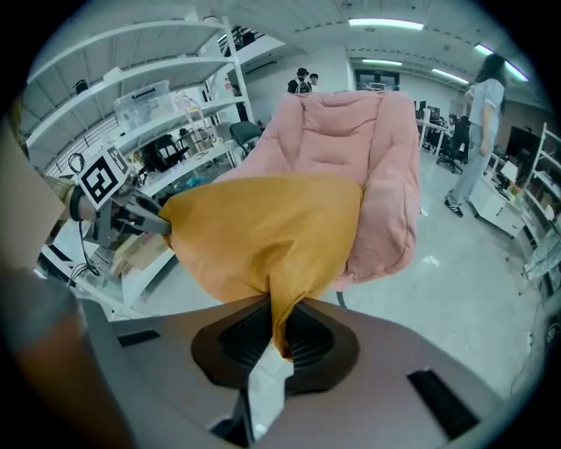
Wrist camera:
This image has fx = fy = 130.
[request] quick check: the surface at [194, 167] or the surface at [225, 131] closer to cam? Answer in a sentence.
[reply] Comparing the surface at [194, 167] and the surface at [225, 131], the smaller distance from the camera belongs to the surface at [194, 167].
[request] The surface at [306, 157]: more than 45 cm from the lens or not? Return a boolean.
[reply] true
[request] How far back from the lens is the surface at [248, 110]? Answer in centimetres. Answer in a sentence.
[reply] Relative to the camera, the surface at [248, 110] sits at a depth of 105.6 cm.
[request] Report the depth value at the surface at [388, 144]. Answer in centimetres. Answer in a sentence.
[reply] The camera is separated from the surface at [388, 144] by 33.3 cm.
